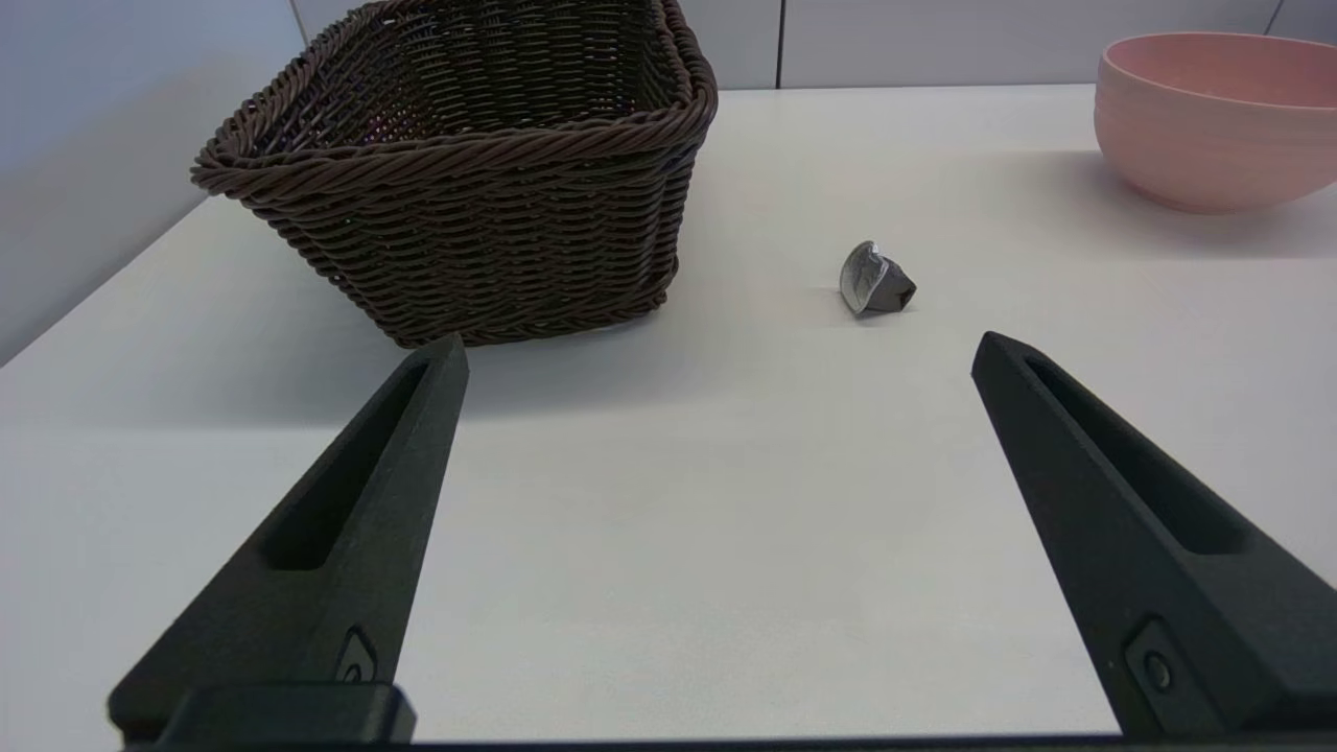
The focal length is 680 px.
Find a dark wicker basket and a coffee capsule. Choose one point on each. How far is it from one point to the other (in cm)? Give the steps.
Dark wicker basket: at (469, 178), depth: about 23.7 cm
Coffee capsule: at (875, 282), depth: about 31.2 cm
Offset in the image plane: about 16.7 cm
Depth offset = 31.2 - 23.7 = 7.5 cm
Distance = sqrt(offset in the image plane^2 + depth offset^2) = sqrt(16.7^2 + 7.5^2) = 18.3 cm
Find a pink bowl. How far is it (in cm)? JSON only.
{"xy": [1218, 116], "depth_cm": 33.7}
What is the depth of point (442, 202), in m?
0.245
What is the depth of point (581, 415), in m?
0.278
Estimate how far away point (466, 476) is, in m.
0.255
